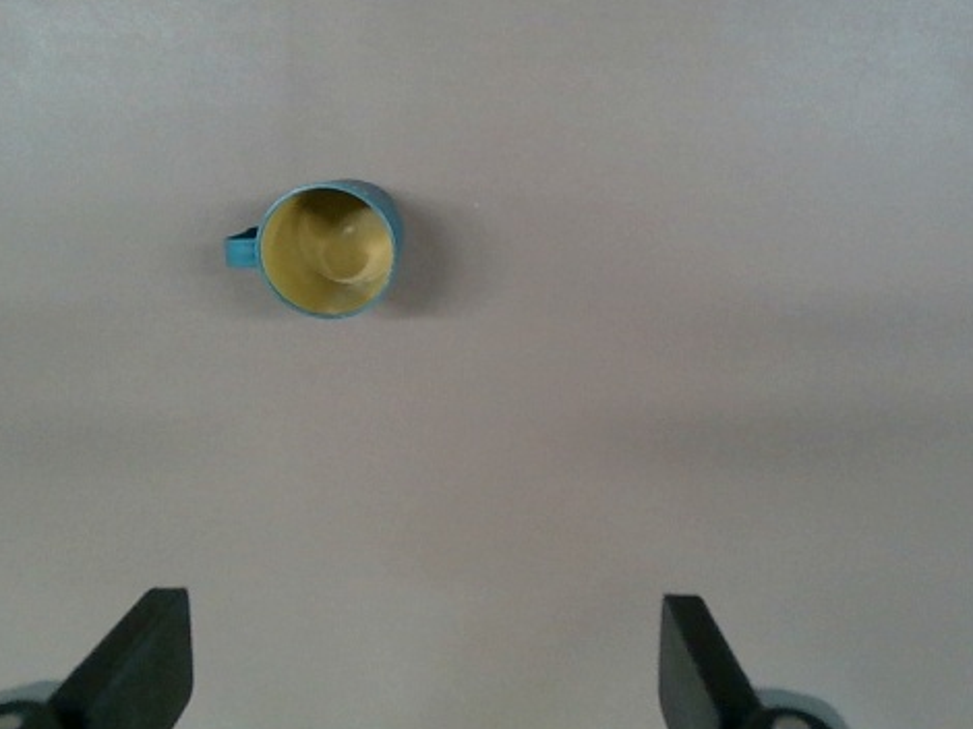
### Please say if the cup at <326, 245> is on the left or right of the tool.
left

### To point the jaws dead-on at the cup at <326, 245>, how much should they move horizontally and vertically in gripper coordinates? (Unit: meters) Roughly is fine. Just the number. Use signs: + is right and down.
-0.10, -0.07

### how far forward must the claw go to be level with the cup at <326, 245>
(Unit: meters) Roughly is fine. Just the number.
0.41

